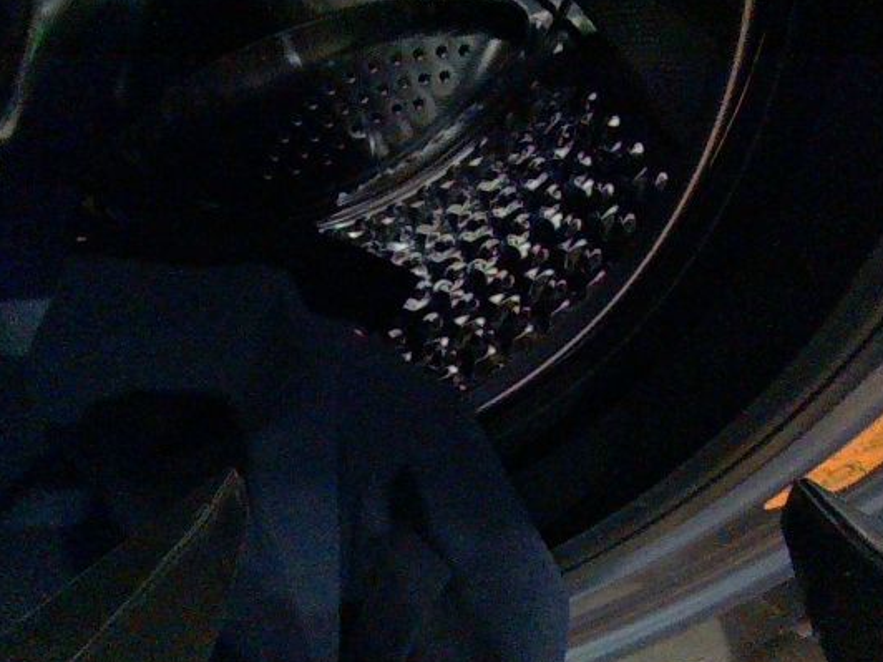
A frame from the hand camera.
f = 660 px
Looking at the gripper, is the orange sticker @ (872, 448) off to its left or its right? right
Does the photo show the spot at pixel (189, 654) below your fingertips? yes
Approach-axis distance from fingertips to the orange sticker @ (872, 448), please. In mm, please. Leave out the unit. 101
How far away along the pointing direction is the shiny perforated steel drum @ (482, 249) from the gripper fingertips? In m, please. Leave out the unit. 0.419
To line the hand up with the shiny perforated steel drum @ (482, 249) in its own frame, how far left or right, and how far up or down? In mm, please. right by 18, then down by 108
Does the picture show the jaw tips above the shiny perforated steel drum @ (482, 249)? no
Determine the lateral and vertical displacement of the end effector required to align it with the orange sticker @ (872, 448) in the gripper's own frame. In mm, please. right by 134, then down by 66
